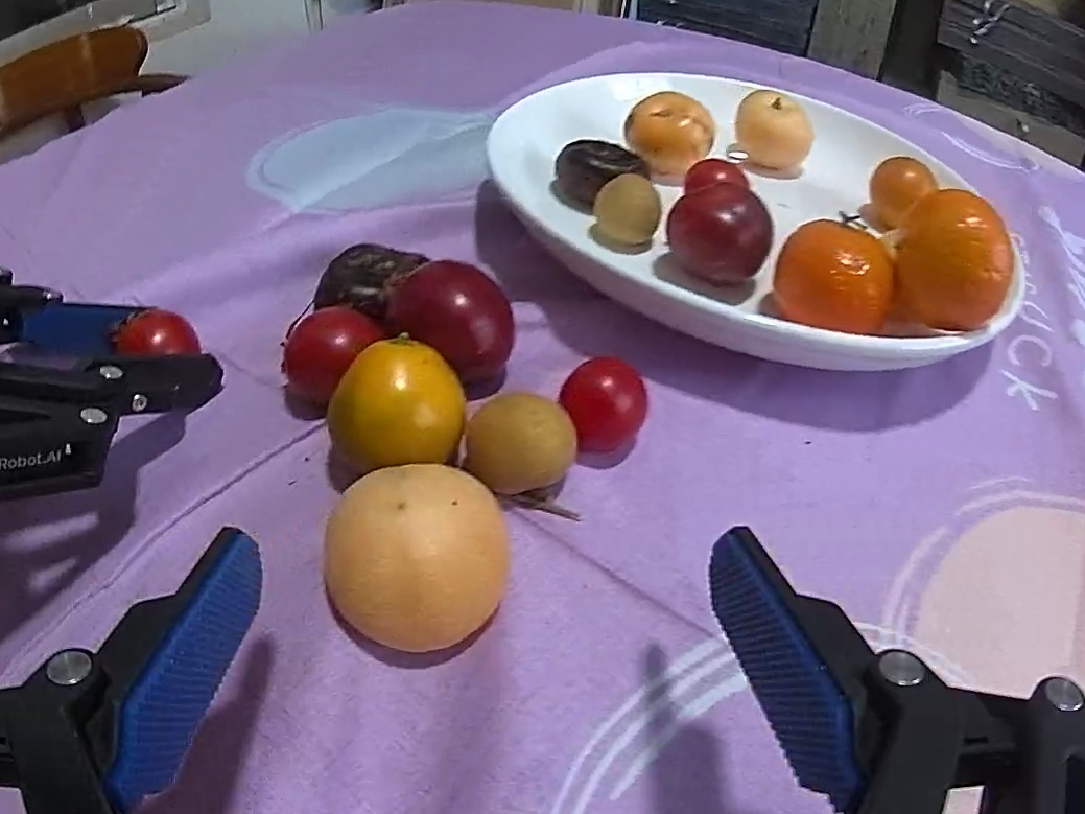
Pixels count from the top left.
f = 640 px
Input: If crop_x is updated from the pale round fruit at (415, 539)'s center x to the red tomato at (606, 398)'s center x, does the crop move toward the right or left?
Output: right
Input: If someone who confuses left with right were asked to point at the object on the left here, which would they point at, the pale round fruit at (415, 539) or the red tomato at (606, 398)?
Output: the red tomato
